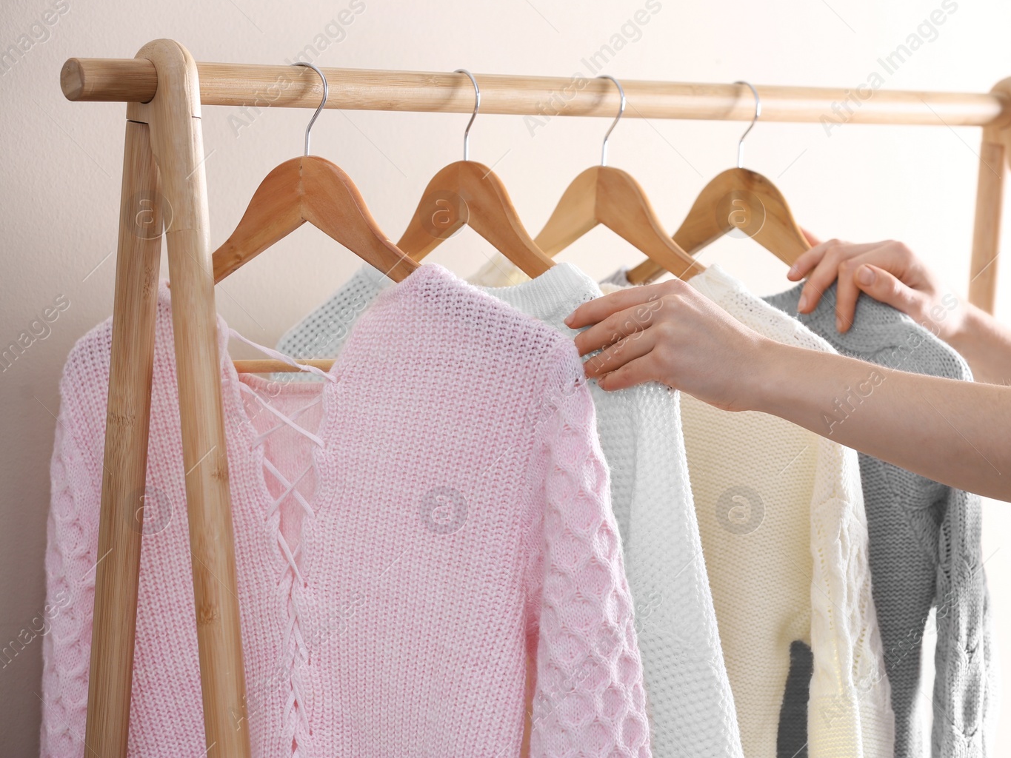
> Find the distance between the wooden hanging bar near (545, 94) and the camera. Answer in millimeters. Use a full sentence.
The camera depth at the wooden hanging bar near (545, 94) is 1257 mm.
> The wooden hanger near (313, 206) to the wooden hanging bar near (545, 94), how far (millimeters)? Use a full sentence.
The vector from the wooden hanger near (313, 206) to the wooden hanging bar near (545, 94) has a length of 250 mm.
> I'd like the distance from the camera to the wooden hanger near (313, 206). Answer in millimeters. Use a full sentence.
The wooden hanger near (313, 206) lies at roughly 1143 mm from the camera.
